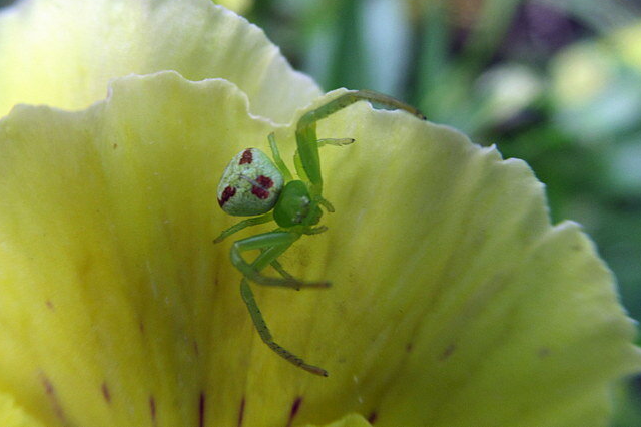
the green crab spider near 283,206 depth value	6 cm
